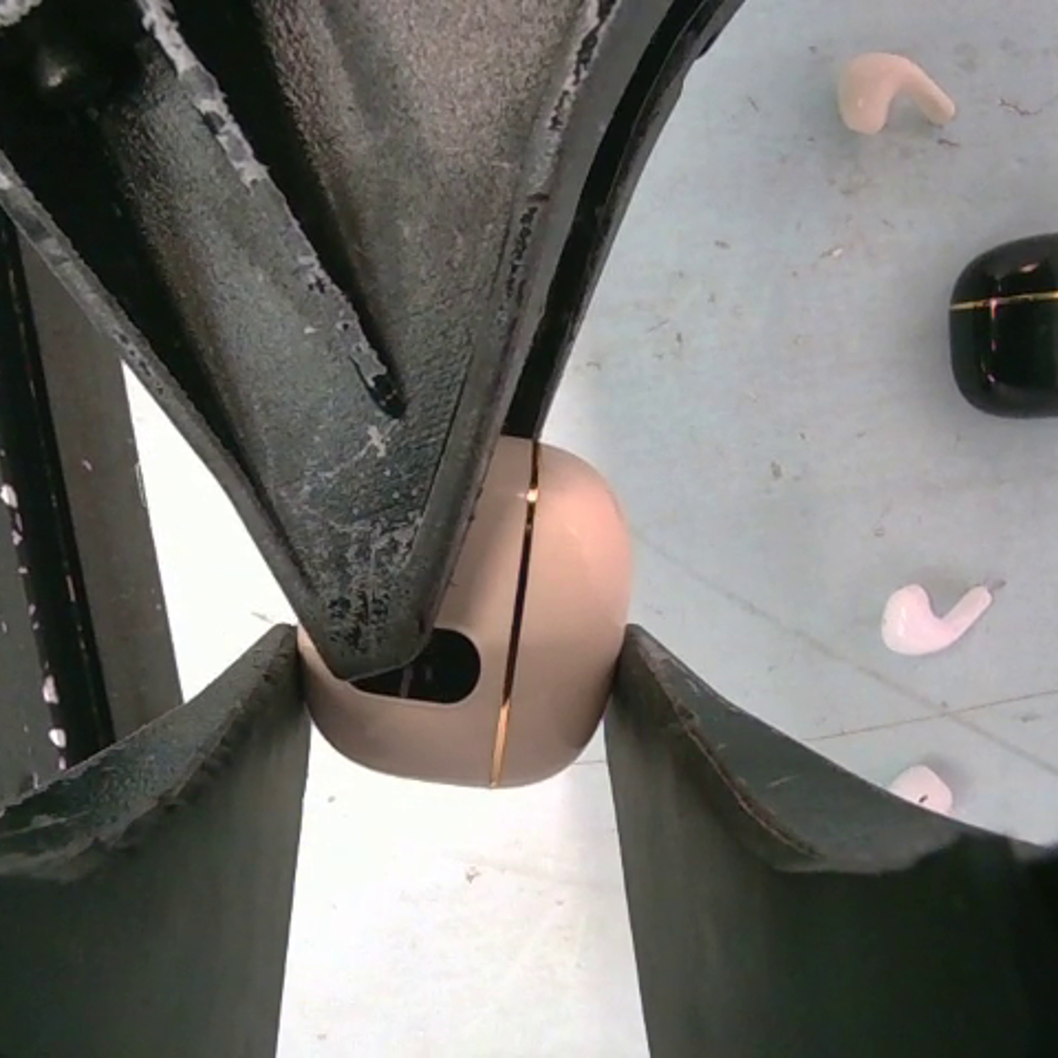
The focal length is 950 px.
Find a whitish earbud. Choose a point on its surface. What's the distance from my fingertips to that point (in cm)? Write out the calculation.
Where the fingertips would meet: pixel (457, 644), depth ≈ 14.9 cm
Whitish earbud: pixel (884, 76), depth ≈ 22.9 cm
Ahead = object depth - fingertip depth = 22.9 - 14.9 = 8.0 cm
Right of the fingertips ≈ 10.4 cm
Down from the fingertips ≈ -12.9 cm
Straight-line distance = sqrt(ahead^2 + right^2 + down^2) = sqrt(8.0^2 + 10.4^2 + (-12.9)^2) = 18.4 cm
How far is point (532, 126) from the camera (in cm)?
8.5
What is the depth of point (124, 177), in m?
0.099
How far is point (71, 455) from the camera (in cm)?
25.4
